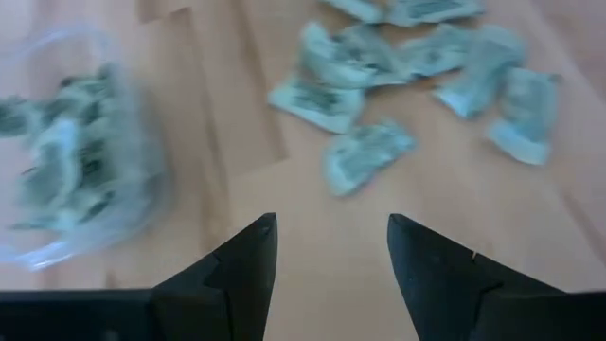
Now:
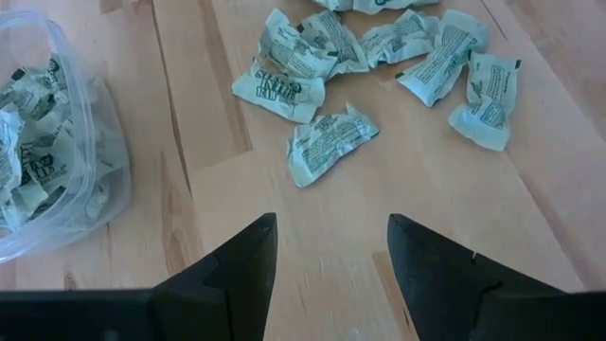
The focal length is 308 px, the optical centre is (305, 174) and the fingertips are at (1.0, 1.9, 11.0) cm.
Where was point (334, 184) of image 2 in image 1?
[370, 193]
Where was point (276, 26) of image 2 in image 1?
[312, 37]
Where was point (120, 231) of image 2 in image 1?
[159, 234]
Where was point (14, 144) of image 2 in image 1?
[70, 150]
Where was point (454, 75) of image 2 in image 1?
[490, 88]
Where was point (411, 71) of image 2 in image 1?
[448, 84]
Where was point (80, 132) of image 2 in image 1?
[127, 138]
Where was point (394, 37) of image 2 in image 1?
[430, 50]
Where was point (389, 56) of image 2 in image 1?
[426, 68]
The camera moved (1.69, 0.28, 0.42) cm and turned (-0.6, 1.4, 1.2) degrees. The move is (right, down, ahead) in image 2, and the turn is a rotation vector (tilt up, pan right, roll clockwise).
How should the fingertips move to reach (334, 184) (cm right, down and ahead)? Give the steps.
Match in image 1: (370, 193)
Lens distortion: small
Corrected for the turn = (370, 193) rotated by (0.6, -1.4, -1.2) degrees = (362, 188)
Shift in x = 362 - 334 = 28 px
Pixels from centre = 362 - 305 = 57 px
Depth = (focal length * move right - pixels from centre * move ahead) / shift = (308 * 1.69 - 57 * 0.42) / 28 = (520.52 - 23.94) / 28 = 496.58 / 28 = 17.7 cm
Right of the camera = (x - centre x) * depth / focal length = (334 - 305) * 17.7 / 308 = 1.7 cm
Down from the camera = (y - centre y) * depth / focal length = (184 - 174) * 17.7 / 308 = 0.6 cm
Offset = (right, down, depth) - fingertips = (1.7, 0.6, 17.7) - (1.0, 1.9, 11.0) = (0.7, -1.3, 6.7) cm
Is that point where the fingertips would close? no
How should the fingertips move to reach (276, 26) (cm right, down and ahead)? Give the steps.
Match in image 1: (312, 37)
Lens distortion: small
Corrected for the turn = (312, 37) rotated by (0.6, -1.4, -1.2) degrees = (302, 33)
Shift in x = 302 - 276 = 26 px
Pixels from centre = 302 - 305 = -3 px
Depth = (focal length * move right - pixels from centre * move ahead) / shift = (308 * 1.69 - (-3) * 0.42) / 26 = (520.52 - (-1.26)) / 26 = 521.78 / 26 = 20.1 cm
Right of the camera: about -2.0 cm
Down from the camera: about -9.8 cm
Offset = (right, down, depth) - fingertips = (-2.0, -9.8, 20.1) - (1.0, 1.9, 11.0) = (-3.0, -11.7, 9.1) cm
Is that point where the fingertips would close? no
